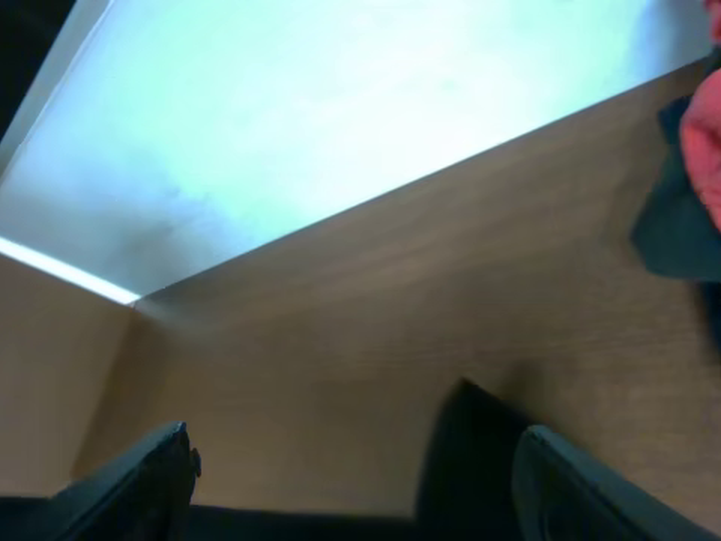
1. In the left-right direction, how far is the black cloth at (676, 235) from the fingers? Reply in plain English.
For the fingers to line up with the black cloth at (676, 235), the hand should shift 18.4 centimetres to the right.
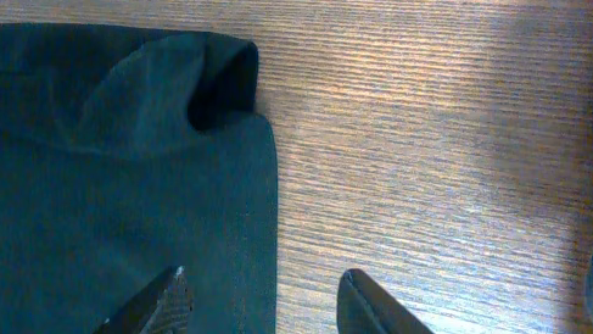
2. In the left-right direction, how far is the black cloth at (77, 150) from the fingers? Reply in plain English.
For the fingers to line up with the black cloth at (77, 150), the hand should shift 9.9 centimetres to the left.
